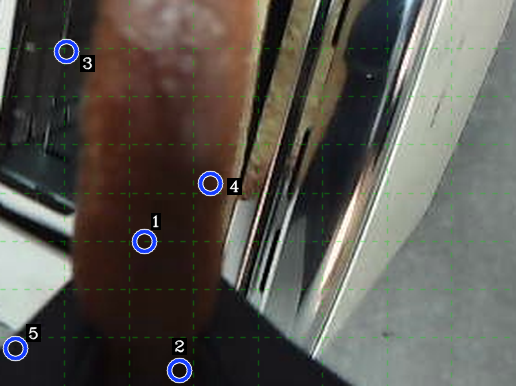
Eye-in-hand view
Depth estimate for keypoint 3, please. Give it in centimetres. 28.7 centimeters
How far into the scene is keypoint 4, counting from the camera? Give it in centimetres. 8.7 centimeters
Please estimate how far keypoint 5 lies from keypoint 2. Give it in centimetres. 2.0 centimeters
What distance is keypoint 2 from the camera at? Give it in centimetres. 10.1 centimeters
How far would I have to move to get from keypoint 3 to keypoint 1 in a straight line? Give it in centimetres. 21.2 centimeters
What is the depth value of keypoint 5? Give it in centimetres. 9.4 centimeters
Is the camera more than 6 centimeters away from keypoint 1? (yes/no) yes
